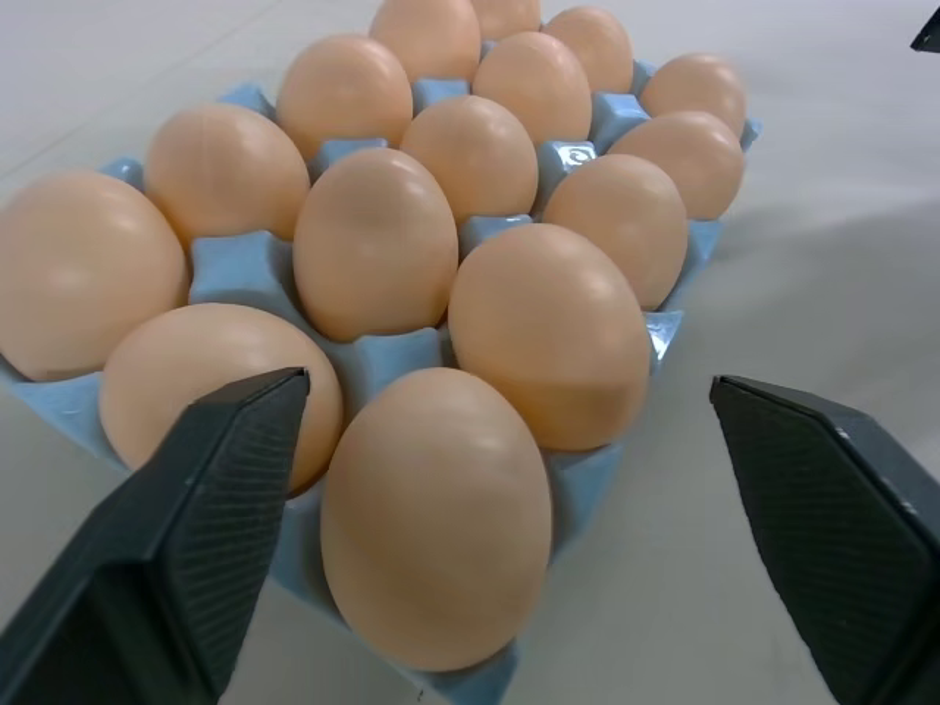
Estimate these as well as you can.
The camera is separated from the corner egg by 8.7 cm.
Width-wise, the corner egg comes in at 3.9 cm.
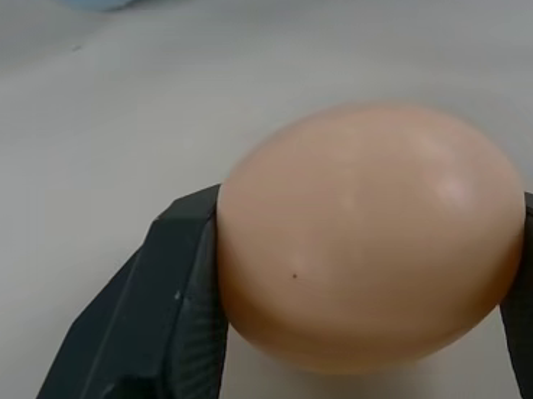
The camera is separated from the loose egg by 7.4 cm.
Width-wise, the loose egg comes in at 4.3 cm.
